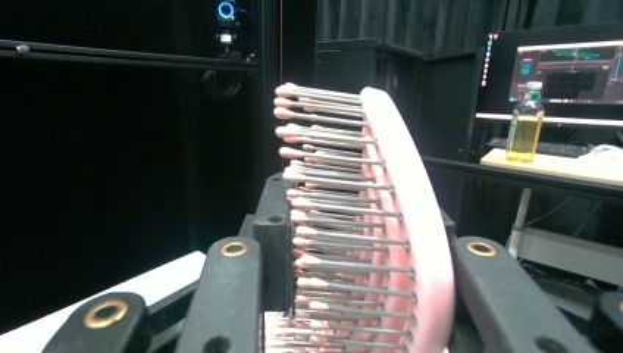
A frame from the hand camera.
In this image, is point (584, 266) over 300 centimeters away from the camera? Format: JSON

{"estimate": false}

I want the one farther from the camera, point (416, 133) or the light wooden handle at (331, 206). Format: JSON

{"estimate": null}

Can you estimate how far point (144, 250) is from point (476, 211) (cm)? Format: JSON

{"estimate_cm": 156.9}

